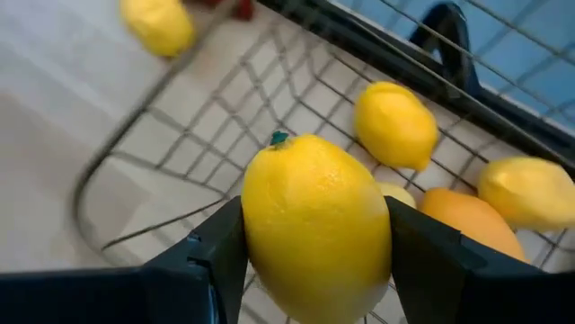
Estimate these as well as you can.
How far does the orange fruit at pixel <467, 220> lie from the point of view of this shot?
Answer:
Approx. 179 millimeters.
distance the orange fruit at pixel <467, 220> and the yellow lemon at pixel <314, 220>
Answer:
Approx. 146 millimeters.
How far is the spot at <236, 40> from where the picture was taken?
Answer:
Approx. 261 millimeters.
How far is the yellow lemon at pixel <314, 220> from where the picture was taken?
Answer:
Approx. 79 millimeters.
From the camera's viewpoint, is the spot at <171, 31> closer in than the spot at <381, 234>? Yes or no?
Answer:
No.
